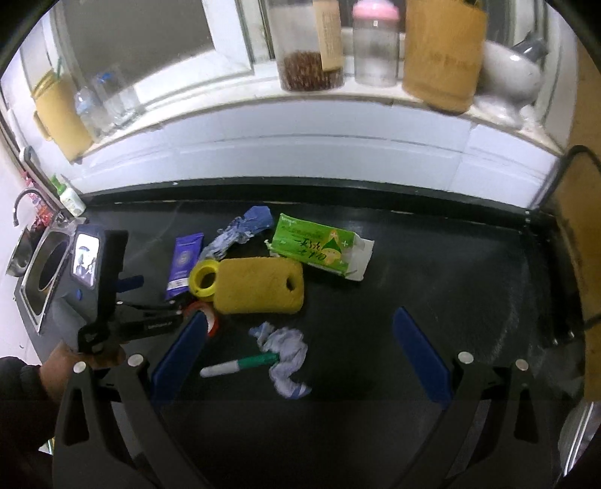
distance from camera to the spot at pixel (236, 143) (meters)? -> 0.308 meters
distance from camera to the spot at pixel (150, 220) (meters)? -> 0.402 meters
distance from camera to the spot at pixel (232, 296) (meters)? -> 0.253 meters
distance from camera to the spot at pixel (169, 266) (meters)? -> 0.332 meters
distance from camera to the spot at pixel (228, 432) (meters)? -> 0.195 meters
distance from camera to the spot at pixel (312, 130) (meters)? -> 0.272 meters
